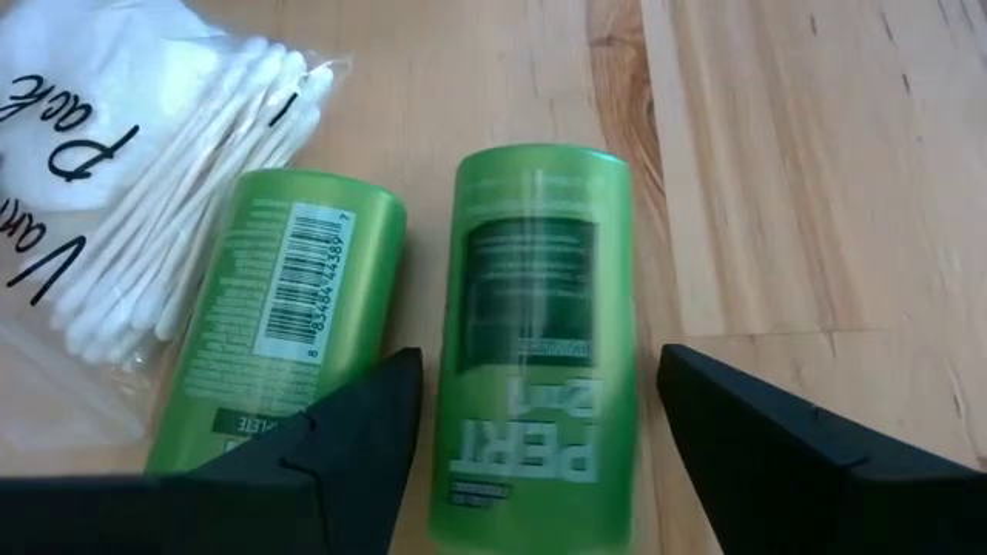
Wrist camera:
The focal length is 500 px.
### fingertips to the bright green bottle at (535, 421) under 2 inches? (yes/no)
yes

